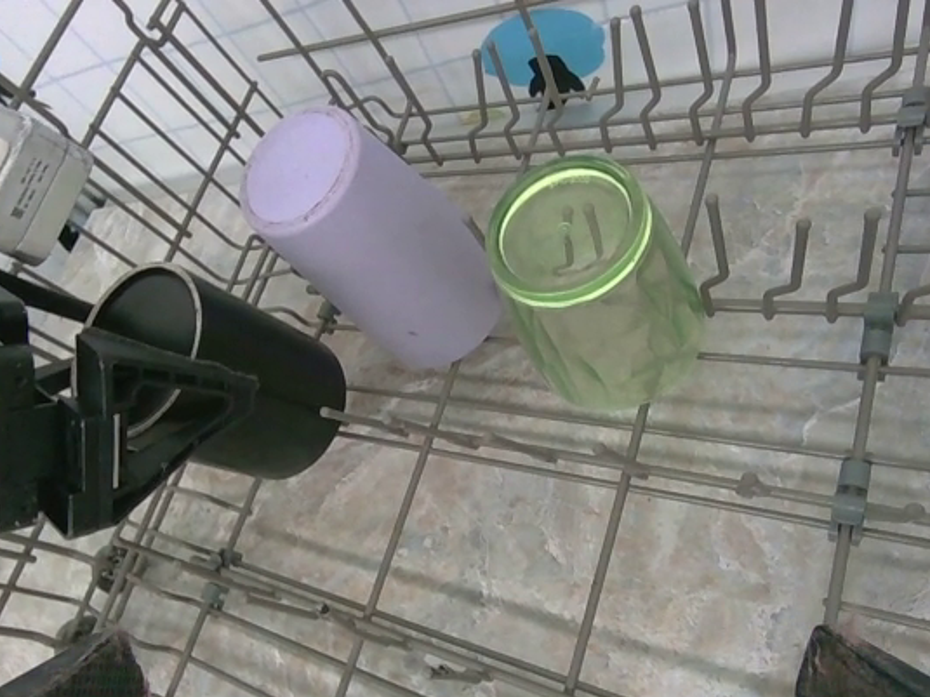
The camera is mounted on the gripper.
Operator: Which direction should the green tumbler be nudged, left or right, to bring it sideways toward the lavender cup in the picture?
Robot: Left.
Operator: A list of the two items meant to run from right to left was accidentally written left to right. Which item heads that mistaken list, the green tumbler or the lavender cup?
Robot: The lavender cup.
